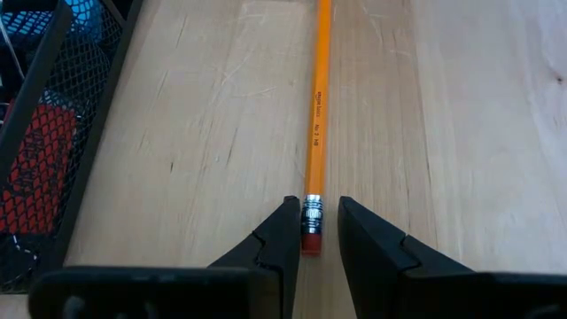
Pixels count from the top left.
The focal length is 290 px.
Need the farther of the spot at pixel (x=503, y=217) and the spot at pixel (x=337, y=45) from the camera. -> The spot at pixel (x=337, y=45)
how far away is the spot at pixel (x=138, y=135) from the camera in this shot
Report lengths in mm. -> 112 mm
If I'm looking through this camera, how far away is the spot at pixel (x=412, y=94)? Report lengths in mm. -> 119 mm
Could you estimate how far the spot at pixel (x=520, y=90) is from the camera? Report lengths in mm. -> 119 mm
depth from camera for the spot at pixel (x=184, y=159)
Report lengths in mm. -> 108 mm
